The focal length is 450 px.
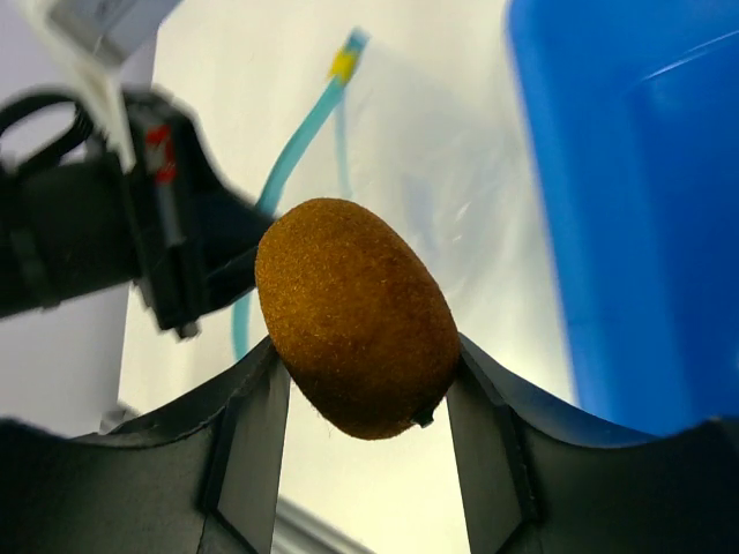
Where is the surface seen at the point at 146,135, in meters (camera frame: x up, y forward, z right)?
(0.051, 0.156, -0.079)

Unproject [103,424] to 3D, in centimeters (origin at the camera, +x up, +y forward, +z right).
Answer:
(-24.8, 77.9, -47.2)

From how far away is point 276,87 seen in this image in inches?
21.22

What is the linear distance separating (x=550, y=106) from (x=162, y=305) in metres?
0.20

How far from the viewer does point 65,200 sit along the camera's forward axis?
0.16 m

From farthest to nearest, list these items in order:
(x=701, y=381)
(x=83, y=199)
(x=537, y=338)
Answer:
(x=537, y=338)
(x=701, y=381)
(x=83, y=199)

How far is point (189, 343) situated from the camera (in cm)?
62.3

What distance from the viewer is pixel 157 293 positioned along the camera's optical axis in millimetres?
187

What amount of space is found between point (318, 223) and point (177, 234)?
86 mm

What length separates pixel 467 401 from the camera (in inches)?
4.58

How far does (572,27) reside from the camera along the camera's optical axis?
0.24 metres

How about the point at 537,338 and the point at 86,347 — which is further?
the point at 86,347

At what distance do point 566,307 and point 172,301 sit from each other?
0.18m

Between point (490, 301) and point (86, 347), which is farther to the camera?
point (86, 347)

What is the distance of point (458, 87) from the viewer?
0.39m

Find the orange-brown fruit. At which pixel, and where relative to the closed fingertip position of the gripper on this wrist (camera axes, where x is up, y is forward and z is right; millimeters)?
[356,317], offset (11, -40, -3)

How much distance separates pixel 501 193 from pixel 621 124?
0.10m

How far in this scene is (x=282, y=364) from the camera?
0.12m
